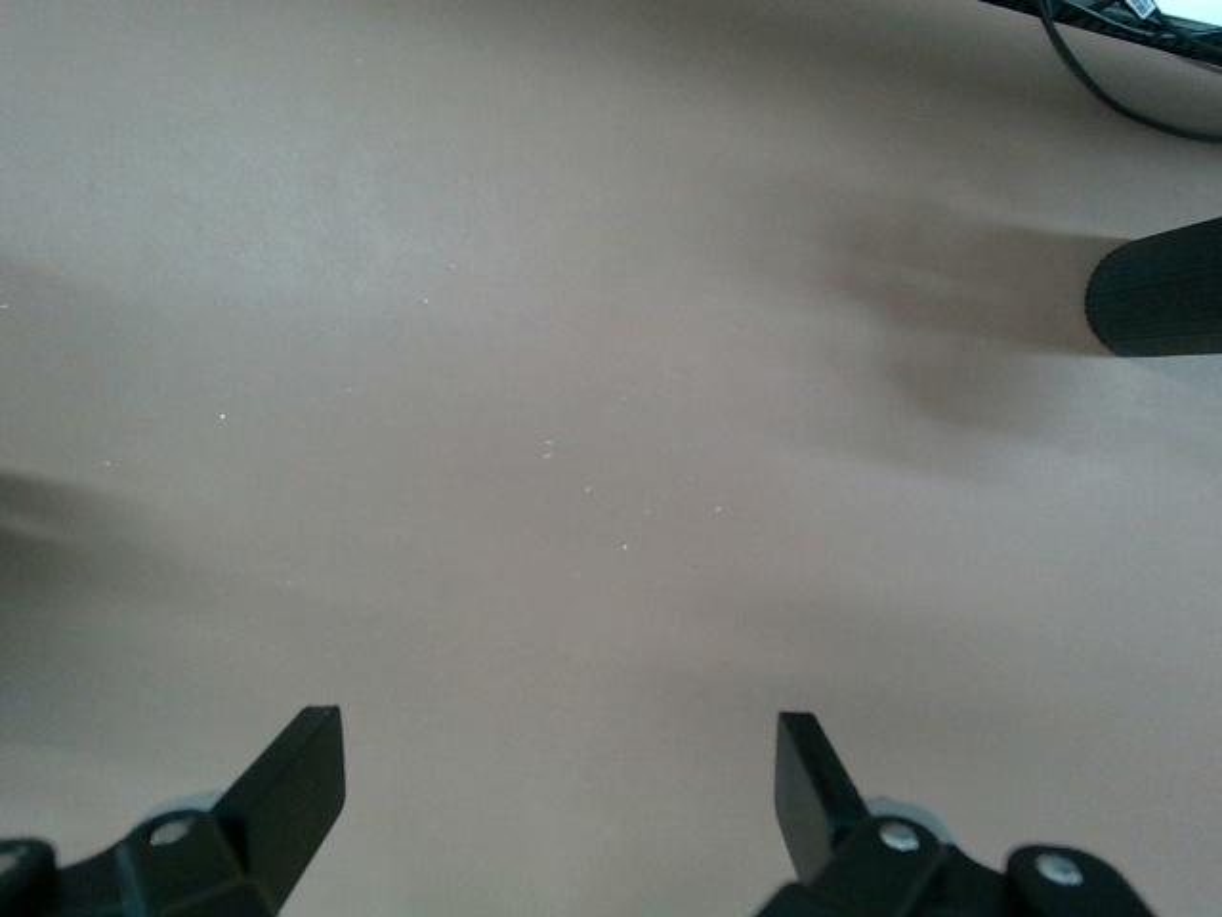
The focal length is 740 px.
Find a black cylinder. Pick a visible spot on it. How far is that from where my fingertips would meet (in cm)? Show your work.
Where the fingertips would meet: pixel (567, 730), depth ~ 16.4 cm
Black cylinder: pixel (1156, 291), depth ~ 52.0 cm
Ahead = object depth - fingertip depth = 52.0 - 16.4 = 35.6 cm
Right of the fingertips ~ 39.5 cm
Down from the fingertips ~ -18.1 cm
Total distance = sqrt(ahead**2 + right**2 + down**2) = sqrt(35.6**2 + 39.5**2 + (-18.1)**2) = 56.2 cm
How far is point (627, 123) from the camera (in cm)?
58.0
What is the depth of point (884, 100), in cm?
58.3
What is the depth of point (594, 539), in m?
0.618
